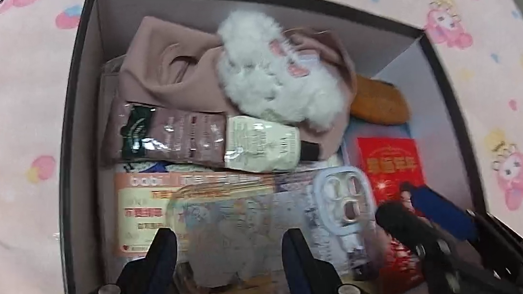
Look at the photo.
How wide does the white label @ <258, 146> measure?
0.034 metres.
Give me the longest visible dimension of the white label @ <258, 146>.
0.049 metres.
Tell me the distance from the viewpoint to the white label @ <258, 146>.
0.190 metres.
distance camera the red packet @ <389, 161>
0.242 metres.
